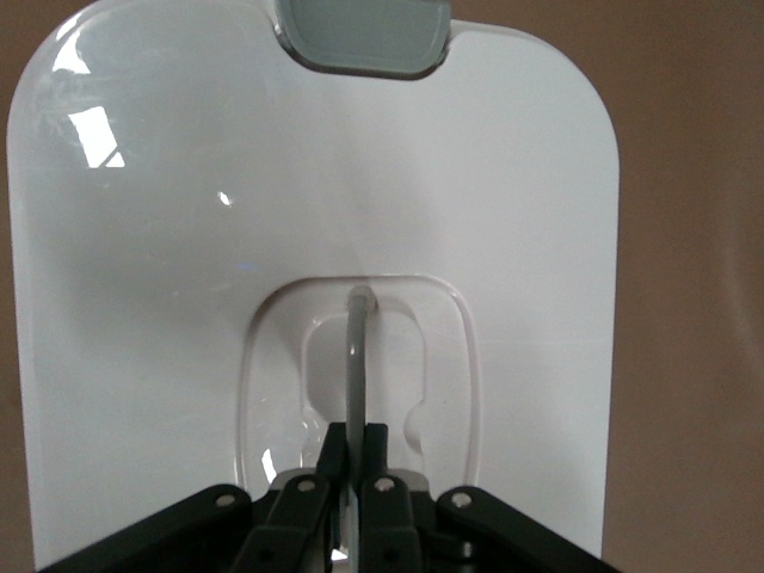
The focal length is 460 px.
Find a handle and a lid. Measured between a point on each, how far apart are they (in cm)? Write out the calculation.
Handle: at (356, 351), depth: about 16.4 cm
Lid: at (145, 300), depth: about 16.9 cm
Difference across the image: about 8.0 cm
Depth difference = 16.9 - 16.4 = 0.5 cm
Distance = sqrt(difference across the image^2 + depth difference^2) = sqrt(8.0^2 + 0.5^2) = 8.0 cm
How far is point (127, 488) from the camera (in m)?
0.17
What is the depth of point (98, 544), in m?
0.10
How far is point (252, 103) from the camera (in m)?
0.17
